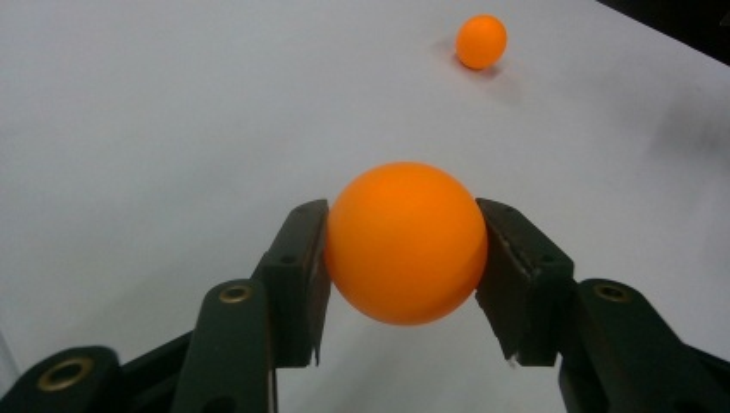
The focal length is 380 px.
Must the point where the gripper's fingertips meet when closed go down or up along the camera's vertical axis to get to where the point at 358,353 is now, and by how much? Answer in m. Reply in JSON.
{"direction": "down", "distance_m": 0.057}

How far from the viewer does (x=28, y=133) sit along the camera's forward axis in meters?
0.197

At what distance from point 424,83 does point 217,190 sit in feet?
0.573

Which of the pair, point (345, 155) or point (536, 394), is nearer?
point (536, 394)

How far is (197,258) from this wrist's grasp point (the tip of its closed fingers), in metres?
0.110

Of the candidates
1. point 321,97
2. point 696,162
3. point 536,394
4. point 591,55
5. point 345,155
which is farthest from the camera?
point 591,55

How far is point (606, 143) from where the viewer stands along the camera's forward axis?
11.23 inches

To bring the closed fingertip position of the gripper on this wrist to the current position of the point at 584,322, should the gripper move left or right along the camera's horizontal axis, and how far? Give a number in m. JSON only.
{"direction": "right", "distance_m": 0.027}

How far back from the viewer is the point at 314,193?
8.24 inches

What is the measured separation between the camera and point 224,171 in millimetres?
207

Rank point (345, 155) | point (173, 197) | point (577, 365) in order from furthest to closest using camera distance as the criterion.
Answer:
1. point (345, 155)
2. point (173, 197)
3. point (577, 365)

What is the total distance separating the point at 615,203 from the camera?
249mm

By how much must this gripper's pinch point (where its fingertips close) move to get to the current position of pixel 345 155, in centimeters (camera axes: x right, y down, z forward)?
(-2.2, -3.9, 11.6)

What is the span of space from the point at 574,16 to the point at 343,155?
0.349 metres

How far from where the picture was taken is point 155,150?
206 millimetres

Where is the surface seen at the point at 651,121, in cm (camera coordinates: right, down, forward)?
(24.3, -7.3, 31.4)

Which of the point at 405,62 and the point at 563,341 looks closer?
the point at 563,341

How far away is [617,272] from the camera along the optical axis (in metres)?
0.215

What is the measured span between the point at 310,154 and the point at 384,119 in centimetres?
6.1

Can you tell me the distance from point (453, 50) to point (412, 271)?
30.0cm

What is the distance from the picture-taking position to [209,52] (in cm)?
26.1

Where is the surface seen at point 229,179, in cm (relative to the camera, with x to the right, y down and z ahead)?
(-7.4, -1.5, 20.4)

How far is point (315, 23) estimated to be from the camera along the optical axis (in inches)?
12.06

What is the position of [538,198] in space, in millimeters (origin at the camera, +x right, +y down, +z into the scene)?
(110, -5, 238)

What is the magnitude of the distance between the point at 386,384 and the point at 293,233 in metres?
0.106

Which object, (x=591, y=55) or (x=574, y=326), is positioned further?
(x=591, y=55)

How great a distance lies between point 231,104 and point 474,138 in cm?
16.4
